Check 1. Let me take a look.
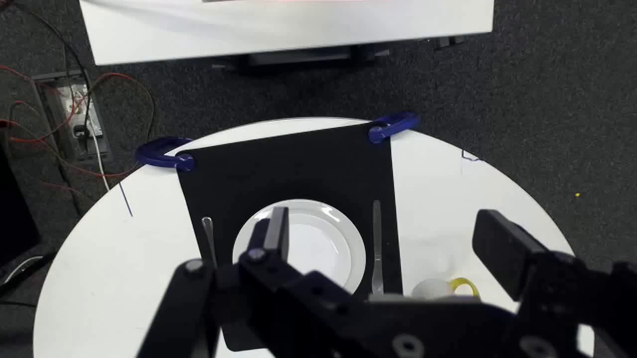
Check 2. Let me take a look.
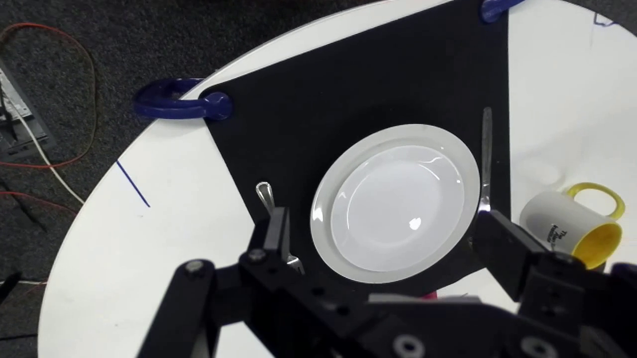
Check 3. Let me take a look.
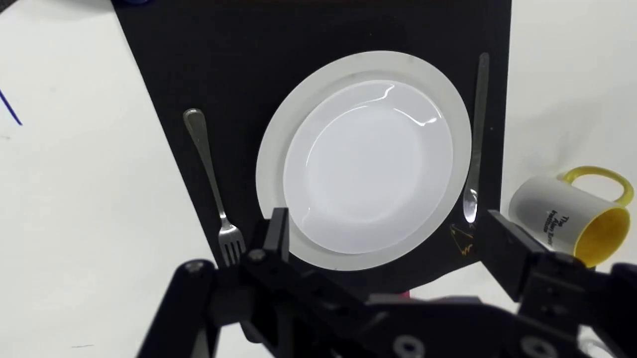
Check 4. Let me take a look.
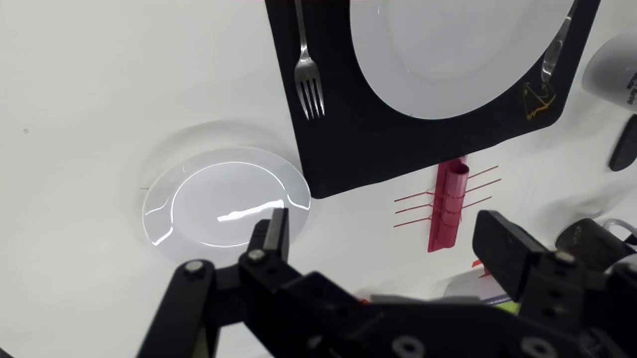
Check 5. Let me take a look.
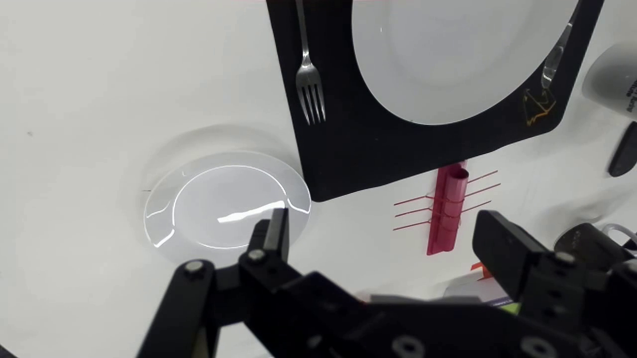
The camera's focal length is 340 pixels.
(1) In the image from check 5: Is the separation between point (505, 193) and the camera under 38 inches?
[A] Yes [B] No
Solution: A
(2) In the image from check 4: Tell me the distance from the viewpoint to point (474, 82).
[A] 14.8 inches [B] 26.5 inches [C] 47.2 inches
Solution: A
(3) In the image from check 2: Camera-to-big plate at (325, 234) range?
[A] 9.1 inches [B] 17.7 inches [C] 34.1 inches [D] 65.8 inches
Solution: B
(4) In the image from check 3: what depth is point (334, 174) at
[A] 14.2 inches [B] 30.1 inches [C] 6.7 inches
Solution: A
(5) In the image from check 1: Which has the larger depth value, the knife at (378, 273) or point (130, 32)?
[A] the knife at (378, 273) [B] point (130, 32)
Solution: A
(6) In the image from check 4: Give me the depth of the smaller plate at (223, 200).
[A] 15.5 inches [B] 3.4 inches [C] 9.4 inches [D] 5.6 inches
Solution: A
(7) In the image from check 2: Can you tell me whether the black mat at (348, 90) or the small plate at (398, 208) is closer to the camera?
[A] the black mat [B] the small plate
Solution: A
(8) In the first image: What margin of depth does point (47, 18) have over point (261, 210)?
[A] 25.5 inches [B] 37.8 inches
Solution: A
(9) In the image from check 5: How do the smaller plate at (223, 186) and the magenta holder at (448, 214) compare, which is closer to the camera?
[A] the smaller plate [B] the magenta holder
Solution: A
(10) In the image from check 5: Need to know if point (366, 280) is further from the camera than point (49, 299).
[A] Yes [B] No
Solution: A
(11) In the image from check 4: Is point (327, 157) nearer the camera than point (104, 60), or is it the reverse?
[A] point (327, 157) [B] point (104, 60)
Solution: B
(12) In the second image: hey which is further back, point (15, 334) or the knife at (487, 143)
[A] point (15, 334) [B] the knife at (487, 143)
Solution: A
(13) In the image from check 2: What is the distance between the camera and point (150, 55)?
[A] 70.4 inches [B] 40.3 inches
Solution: B
